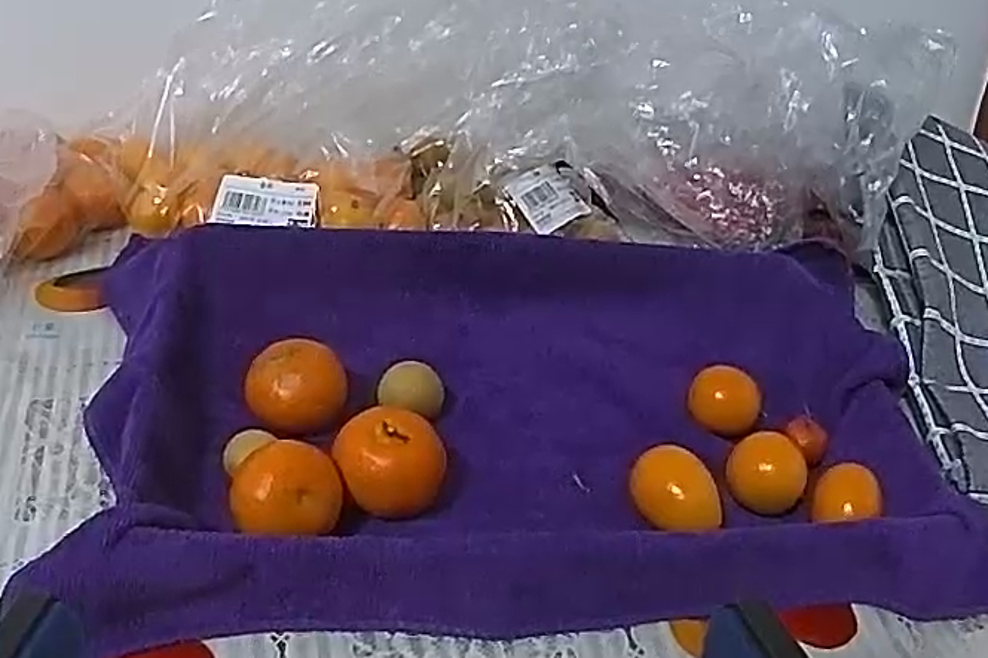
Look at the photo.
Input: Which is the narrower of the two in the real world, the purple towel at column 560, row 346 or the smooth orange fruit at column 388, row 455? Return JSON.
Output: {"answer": "smooth orange fruit"}
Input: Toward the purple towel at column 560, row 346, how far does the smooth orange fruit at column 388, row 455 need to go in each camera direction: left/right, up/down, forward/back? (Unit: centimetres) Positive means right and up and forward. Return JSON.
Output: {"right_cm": 8.5, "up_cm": 4.1, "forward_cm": 11.5}
